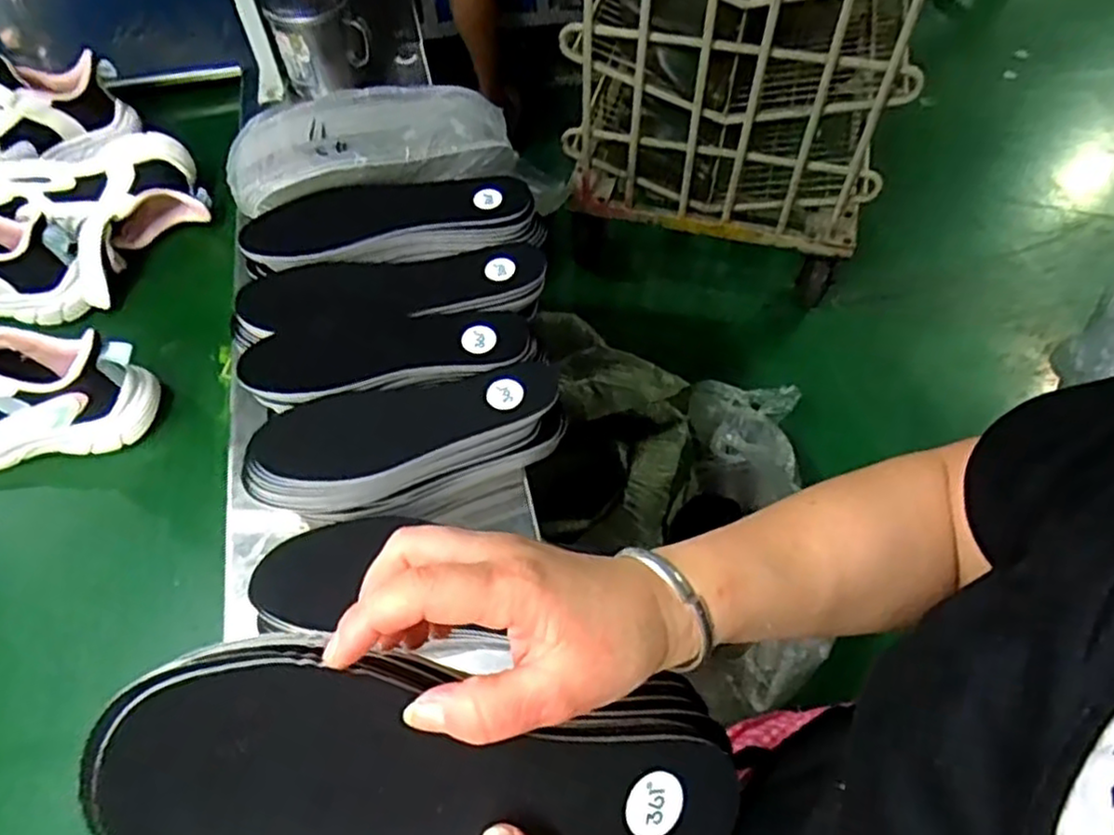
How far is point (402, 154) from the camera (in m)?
0.70
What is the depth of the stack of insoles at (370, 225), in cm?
69.4
